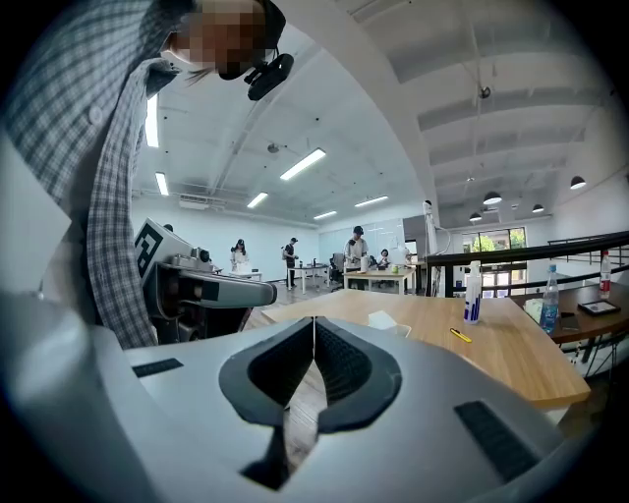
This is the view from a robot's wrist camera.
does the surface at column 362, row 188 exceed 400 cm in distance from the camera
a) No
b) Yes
b)
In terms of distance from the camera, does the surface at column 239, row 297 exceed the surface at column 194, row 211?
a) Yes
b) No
b)
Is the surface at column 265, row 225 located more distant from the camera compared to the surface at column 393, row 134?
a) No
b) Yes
b)
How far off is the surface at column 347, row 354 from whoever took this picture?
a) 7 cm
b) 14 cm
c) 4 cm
a)
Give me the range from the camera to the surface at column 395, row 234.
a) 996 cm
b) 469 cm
b)
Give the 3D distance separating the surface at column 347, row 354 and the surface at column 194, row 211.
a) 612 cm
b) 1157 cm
a)
